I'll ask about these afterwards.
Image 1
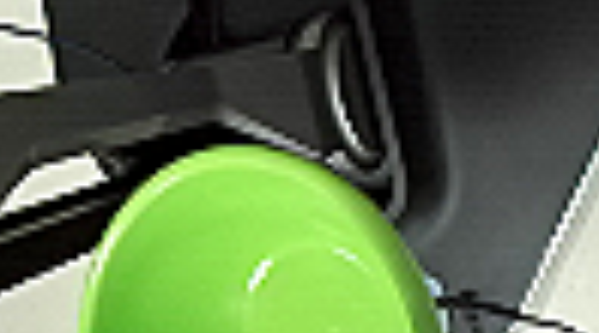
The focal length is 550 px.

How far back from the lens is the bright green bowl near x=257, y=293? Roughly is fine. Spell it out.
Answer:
nineteen centimetres
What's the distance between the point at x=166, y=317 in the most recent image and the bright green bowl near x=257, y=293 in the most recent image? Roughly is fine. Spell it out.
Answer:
three centimetres
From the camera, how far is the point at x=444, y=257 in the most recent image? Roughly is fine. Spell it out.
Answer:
forty-one centimetres
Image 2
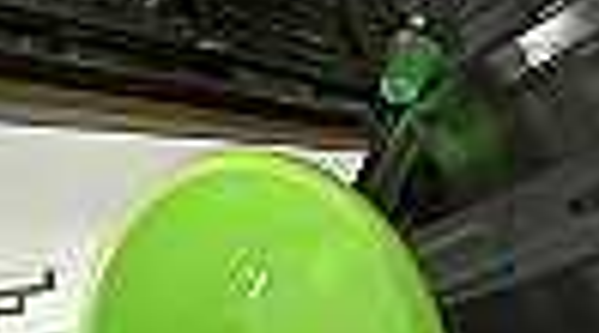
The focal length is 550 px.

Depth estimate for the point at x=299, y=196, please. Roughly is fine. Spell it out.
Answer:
eighteen centimetres
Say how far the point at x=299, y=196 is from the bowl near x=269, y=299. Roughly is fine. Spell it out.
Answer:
four centimetres
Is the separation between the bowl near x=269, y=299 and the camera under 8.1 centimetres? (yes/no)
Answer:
no
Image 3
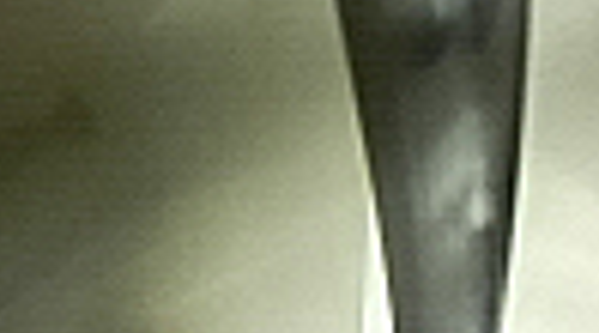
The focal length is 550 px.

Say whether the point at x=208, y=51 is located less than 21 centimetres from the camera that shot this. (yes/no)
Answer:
yes
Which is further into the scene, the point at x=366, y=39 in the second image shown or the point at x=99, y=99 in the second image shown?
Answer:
the point at x=366, y=39 in the second image shown
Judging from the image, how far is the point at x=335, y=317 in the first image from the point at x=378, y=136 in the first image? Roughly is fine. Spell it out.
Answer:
twenty-four centimetres
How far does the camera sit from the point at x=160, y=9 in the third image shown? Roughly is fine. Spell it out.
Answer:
fourteen centimetres
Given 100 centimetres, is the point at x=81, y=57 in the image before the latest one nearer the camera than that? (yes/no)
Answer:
yes
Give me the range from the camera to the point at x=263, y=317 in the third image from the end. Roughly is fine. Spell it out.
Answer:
nineteen centimetres
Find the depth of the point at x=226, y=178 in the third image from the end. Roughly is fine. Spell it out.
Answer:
sixteen centimetres
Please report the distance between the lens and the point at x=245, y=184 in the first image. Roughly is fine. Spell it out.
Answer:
seventeen centimetres
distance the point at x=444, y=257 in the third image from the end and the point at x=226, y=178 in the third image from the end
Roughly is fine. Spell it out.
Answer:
twenty-nine centimetres
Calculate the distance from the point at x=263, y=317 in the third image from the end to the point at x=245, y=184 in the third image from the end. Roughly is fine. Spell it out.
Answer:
five centimetres
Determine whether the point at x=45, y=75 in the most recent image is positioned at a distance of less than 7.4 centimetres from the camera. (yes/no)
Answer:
no
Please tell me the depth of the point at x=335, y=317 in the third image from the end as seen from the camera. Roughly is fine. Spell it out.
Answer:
eighteen centimetres
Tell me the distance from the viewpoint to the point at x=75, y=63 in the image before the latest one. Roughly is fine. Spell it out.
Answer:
forty-six centimetres
